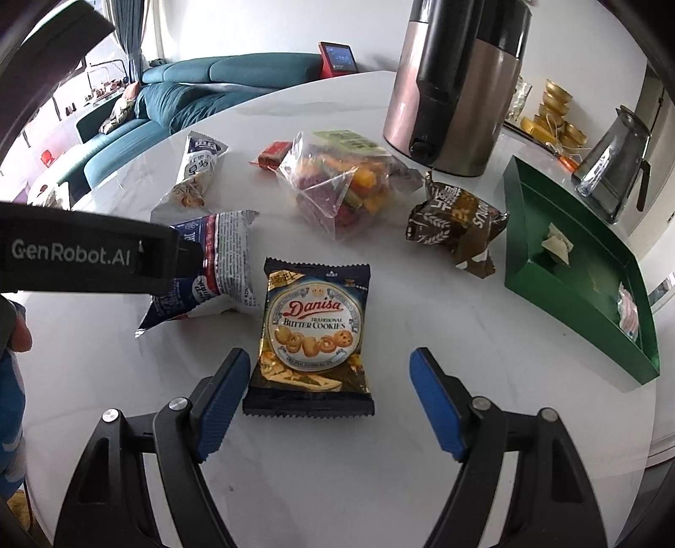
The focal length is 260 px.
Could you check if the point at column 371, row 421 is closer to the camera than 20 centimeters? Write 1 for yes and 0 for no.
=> 1
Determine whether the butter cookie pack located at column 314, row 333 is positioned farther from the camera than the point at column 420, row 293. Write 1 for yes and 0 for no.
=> 0
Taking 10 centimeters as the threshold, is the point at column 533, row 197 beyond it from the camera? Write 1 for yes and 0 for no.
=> 1
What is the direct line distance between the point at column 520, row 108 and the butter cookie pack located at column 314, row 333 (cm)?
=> 77.3 centimeters
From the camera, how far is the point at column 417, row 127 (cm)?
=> 22.9 centimeters
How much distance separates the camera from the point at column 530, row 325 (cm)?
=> 16.1 centimeters
